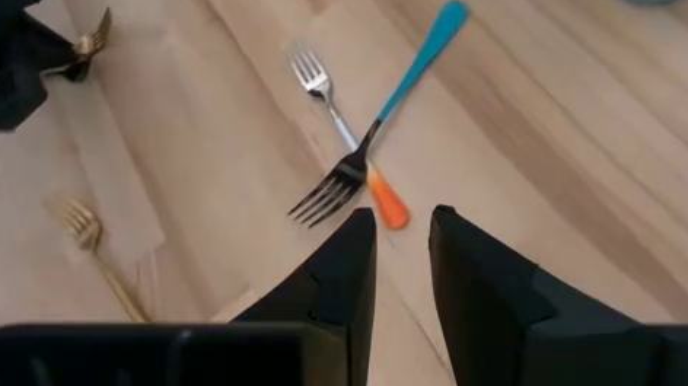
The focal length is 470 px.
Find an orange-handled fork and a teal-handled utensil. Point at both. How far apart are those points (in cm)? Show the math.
Orange-handled fork: pixel (305, 63), depth ~ 38.9 cm
Teal-handled utensil: pixel (338, 187), depth ~ 34.2 cm
Difference across the image ~ 10.2 cm
Depth difference = 38.9 - 34.2 = 4.7 cm
Straight-line distance = sqrt(difference across the image**2 + depth difference**2) = sqrt(10.2**2 + 4.7**2) = 11.2 cm
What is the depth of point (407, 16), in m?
0.373
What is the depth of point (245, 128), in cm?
38.9
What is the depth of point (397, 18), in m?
0.375
